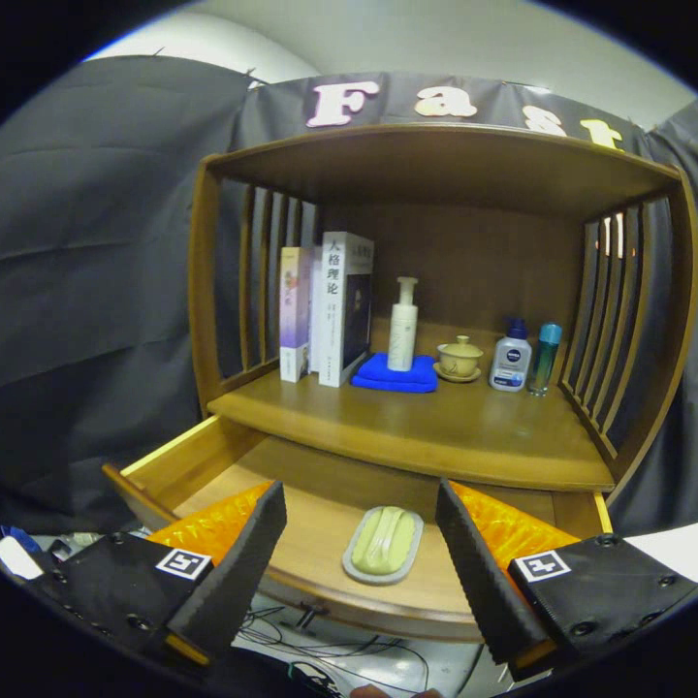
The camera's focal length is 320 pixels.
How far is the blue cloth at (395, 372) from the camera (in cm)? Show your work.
Actual span ≈ 12.6 cm
Edges: (357, 370), (436, 375)
Apparent span = √((436 - 357)² + (375 - 370)²) = 79 px
Depth = focal length · actual span / apparent span = 320 · 12.6 / 79 = 51.0 cm
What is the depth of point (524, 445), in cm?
33.7
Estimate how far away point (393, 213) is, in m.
0.570
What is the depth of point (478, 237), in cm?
53.3
